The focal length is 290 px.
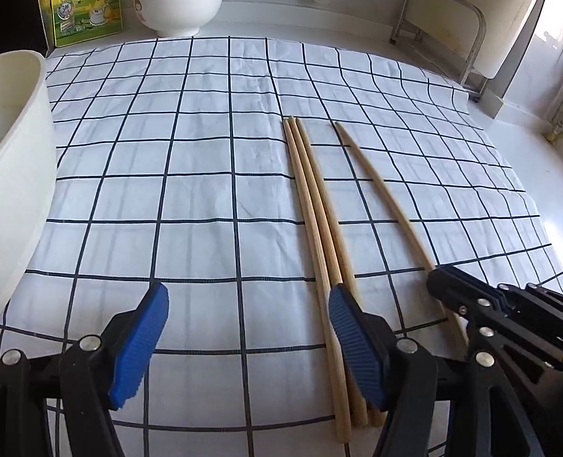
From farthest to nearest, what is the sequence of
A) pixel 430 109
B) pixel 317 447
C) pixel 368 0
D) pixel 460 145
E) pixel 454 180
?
pixel 368 0 → pixel 430 109 → pixel 460 145 → pixel 454 180 → pixel 317 447

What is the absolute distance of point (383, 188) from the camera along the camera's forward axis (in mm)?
213

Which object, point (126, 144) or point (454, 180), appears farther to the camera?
point (454, 180)

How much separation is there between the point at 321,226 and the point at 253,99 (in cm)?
15.2

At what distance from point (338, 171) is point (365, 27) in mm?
458

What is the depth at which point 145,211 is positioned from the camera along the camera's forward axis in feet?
0.54

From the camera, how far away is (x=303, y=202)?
0.619 feet

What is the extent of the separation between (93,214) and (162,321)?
0.10m

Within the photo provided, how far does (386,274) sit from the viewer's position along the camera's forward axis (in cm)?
17.3

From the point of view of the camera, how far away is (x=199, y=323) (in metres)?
0.14

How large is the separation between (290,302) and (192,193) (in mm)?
92

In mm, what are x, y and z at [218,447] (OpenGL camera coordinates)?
(-25, -99, -101)

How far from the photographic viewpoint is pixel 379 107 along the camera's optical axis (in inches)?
11.67

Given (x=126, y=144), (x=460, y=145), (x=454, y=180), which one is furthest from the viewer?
(x=460, y=145)

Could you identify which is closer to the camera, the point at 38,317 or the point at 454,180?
the point at 38,317

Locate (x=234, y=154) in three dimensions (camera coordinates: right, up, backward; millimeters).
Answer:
(-34, 54, -204)

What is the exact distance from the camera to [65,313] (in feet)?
0.39

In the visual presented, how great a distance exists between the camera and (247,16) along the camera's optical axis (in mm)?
411

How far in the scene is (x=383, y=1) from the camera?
1.390 ft

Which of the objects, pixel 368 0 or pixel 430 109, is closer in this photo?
pixel 430 109

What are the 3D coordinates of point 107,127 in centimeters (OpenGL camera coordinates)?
(-14.6, 8.5, -20.3)

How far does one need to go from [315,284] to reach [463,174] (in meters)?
0.22

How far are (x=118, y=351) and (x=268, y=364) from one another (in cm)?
8.0
